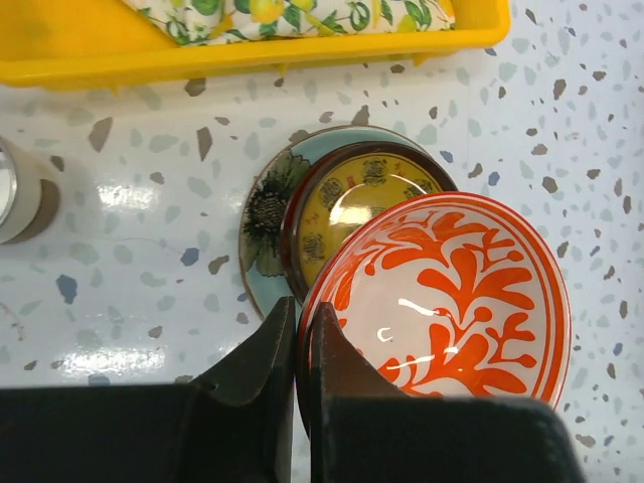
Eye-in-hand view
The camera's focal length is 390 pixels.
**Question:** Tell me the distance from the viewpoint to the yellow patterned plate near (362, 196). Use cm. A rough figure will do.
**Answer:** 30 cm.

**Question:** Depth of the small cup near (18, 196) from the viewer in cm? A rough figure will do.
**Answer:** 21 cm.

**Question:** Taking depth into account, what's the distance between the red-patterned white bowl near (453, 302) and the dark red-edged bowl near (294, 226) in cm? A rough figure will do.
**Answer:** 13 cm.

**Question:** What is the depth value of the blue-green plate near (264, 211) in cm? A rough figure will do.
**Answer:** 31 cm.

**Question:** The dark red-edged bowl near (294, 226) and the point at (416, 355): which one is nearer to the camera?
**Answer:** The point at (416, 355).

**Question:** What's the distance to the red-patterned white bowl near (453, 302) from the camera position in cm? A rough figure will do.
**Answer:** 18 cm.

